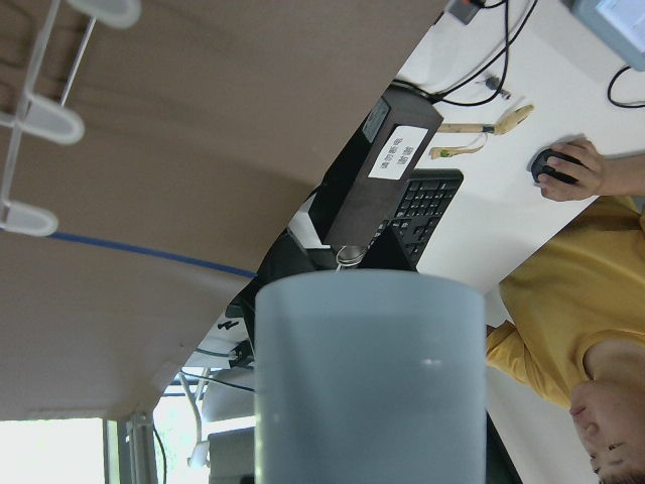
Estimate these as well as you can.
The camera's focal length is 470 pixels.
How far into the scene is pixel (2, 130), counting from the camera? 37.0 cm.
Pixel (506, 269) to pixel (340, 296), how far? 101.0 cm.
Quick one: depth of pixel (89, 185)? 43.5 cm.
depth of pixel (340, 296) 12.9 cm.
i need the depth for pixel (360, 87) 44.9 cm.
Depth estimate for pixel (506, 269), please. 105.1 cm.
